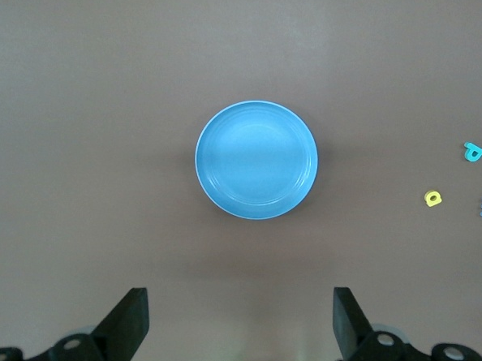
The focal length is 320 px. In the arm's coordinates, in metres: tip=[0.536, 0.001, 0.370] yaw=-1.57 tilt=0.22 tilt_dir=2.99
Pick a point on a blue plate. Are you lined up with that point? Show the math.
Blue plate: pixel (256, 149)
Going straight down, the gripper lands at: (262, 146)
Gap right in the picture ≈ -0.011 m
Gap up in the picture ≈ -0.006 m
Picture right, in the arm's axes = (cos(yaw), sin(yaw)) = (cos(-1.57), sin(-1.57)) = (0.001, -1.000)
Picture up, in the arm's axes = (-sin(yaw), cos(yaw)) = (1.000, 0.001)
Move = gap right × picture right + gap up × picture up = -0.011 × (0.001, -1.000) + (-0.006) × (1.000, 0.001) = (-0.006, 0.011) m
New position = tip + move = (0.536, 0.001) + (-0.006, 0.011) = (0.530, 0.012) m
Distance to move = √((-0.006)² + 0.011²) = 0.013 m
Lined up (within 0.02 m)? 0.013 < 0.02, so yes
